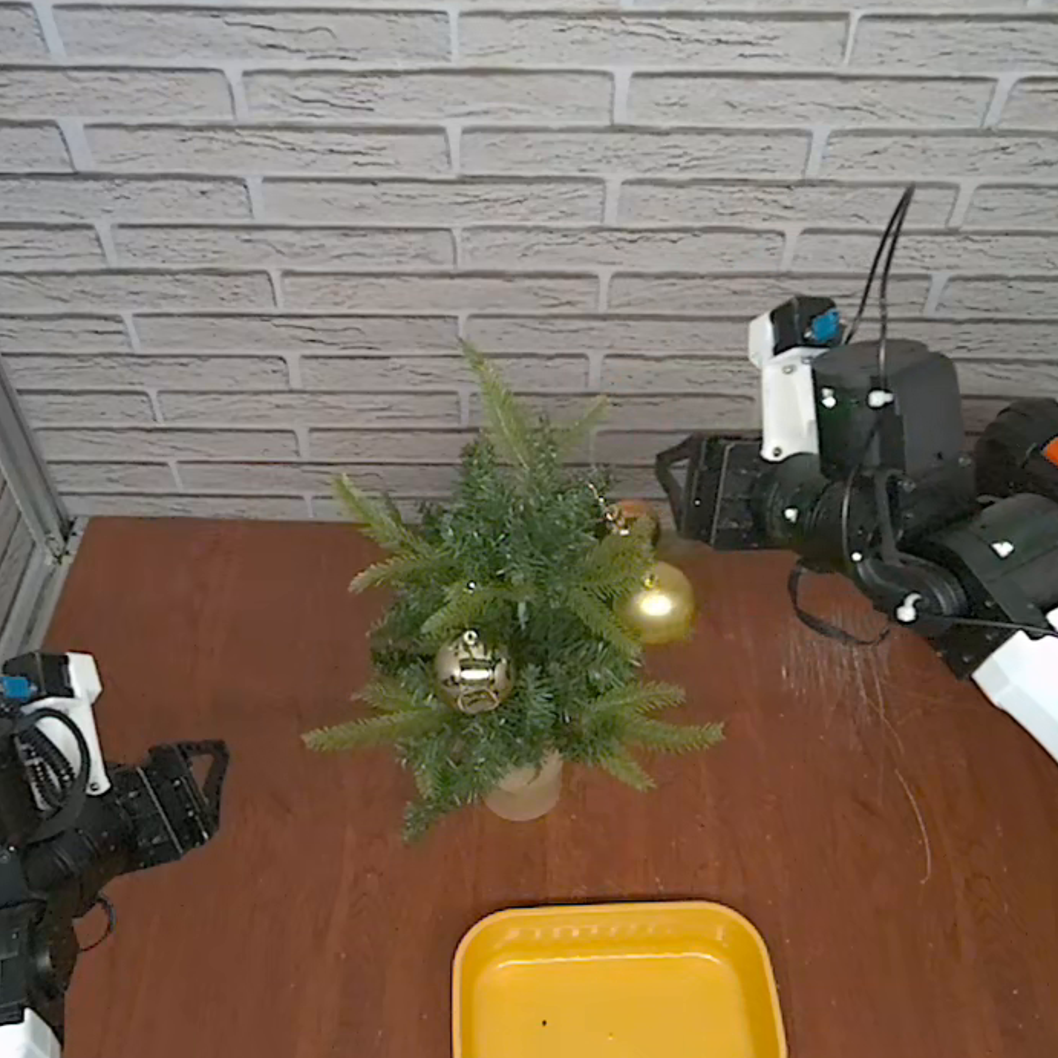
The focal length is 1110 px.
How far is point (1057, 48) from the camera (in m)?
0.875
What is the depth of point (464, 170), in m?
0.955
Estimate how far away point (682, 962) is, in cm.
91.6
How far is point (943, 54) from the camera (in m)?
0.877
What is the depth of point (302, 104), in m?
0.912
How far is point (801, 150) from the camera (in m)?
0.942
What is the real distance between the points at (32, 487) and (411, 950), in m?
0.664
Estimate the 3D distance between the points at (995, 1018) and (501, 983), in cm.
40.1
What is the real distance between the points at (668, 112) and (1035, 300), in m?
0.413
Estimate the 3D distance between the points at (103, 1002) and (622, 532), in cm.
56.7
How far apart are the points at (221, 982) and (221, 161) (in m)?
0.691
